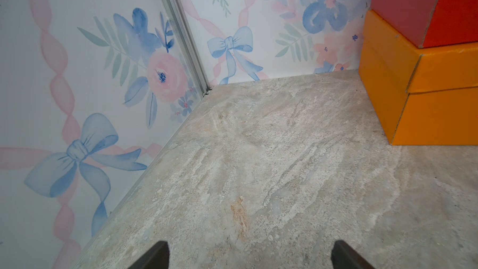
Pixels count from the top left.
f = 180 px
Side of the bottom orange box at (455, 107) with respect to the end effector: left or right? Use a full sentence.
In the photo, the bottom orange box at (455, 107) is found to the right of the gripper.

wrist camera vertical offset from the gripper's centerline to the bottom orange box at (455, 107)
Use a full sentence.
In the gripper's own frame, the bottom orange box at (455, 107)'s up/down displacement from the approach line is 1.3 inches up.

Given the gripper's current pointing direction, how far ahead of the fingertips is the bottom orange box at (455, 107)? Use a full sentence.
Moving straight along its axis, the tool tip reaches the level of the bottom orange box at (455, 107) after 5.4 inches.

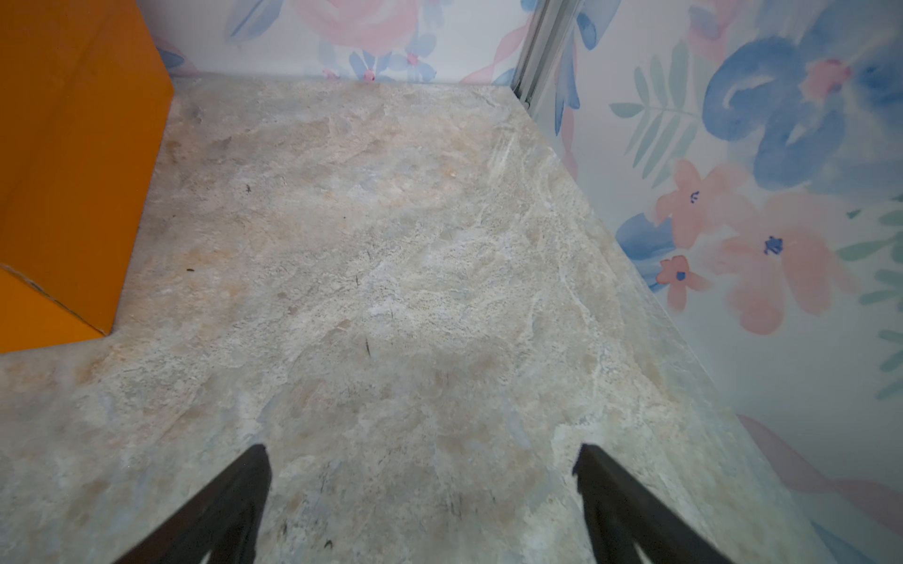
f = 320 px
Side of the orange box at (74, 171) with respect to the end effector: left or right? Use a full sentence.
In the photo, the orange box at (74, 171) is found to the left of the gripper.

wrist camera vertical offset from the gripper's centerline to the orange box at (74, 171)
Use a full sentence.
In the gripper's own frame, the orange box at (74, 171)'s up/down displacement from the approach line is 2.4 inches up.

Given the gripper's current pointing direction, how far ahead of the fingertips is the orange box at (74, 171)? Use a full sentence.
Moving straight along its axis, the tool tip reaches the level of the orange box at (74, 171) after 4.4 inches.

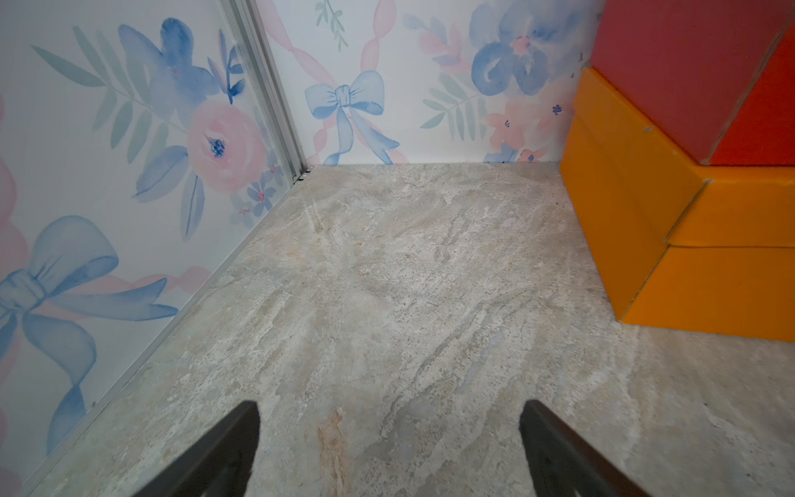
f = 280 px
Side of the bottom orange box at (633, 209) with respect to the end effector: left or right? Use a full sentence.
In the photo, the bottom orange box at (633, 209) is found to the right of the gripper.

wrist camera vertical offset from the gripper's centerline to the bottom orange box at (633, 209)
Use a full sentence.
In the gripper's own frame, the bottom orange box at (633, 209)'s up/down displacement from the approach line is 0.9 inches up.

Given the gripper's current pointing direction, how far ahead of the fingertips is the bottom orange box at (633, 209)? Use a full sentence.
Moving straight along its axis, the tool tip reaches the level of the bottom orange box at (633, 209) after 5.2 inches.

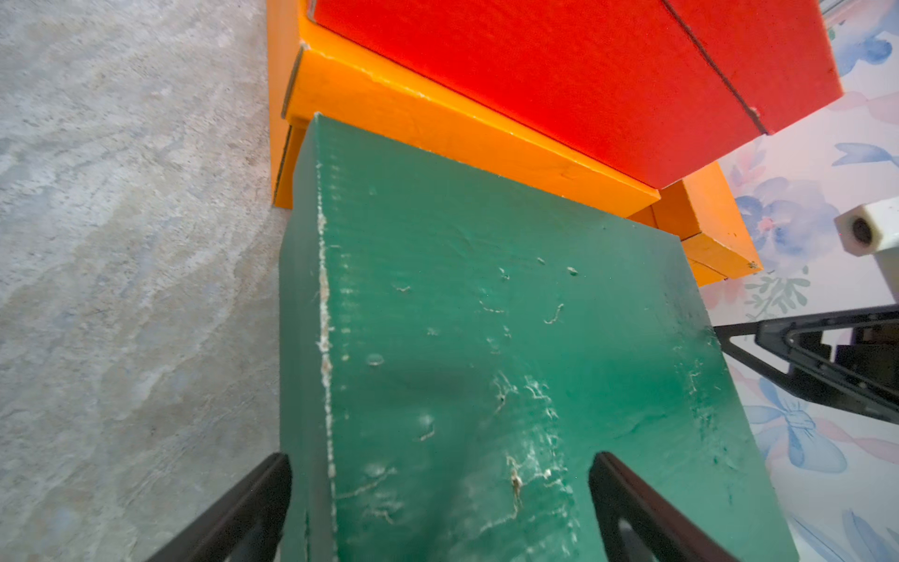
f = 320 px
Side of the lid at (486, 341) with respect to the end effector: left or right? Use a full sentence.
In the photo, the lid at (486, 341) is found to the right of the gripper.

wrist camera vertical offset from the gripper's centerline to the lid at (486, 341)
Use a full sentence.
In the gripper's own frame, the lid at (486, 341)'s up/down displacement from the approach line is 0.5 inches up.

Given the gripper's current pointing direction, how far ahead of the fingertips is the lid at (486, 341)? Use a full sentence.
Moving straight along its axis, the tool tip reaches the level of the lid at (486, 341) after 1.6 inches.

